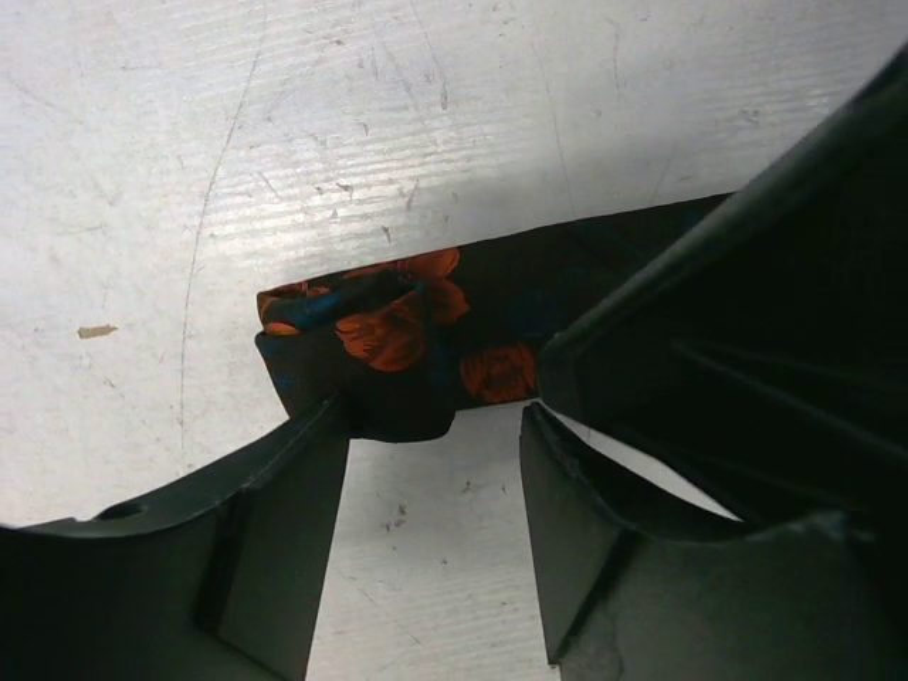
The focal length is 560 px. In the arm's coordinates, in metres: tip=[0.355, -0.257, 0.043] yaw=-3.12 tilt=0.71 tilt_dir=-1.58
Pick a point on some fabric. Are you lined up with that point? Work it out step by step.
Fabric: at (433, 334)
Where the gripper would land if it went straight down: (432, 411)
Offset right in the picture ≈ -0.001 m
Offset up in the picture ≈ 0.020 m
Picture right, in the arm's axes = (cos(yaw), sin(yaw)) = (cos(-3.12), sin(-3.12)) = (-1.000, -0.022)
Picture up, in the arm's axes = (-sin(yaw), cos(yaw)) = (0.022, -1.000)
Move = offset right * picture right + offset up * picture up = -0.001 * (-1.000, -0.022) + 0.020 * (0.022, -1.000) = (0.001, -0.020) m
Target = tip + move = (0.355, -0.257) + (0.001, -0.020) = (0.356, -0.277) m
Distance to move = sqrt(0.001^2 + (-0.020)^2) = 0.02002 m
Lined up (within 0.02 m)? 0.02002 >= 0.02, so no
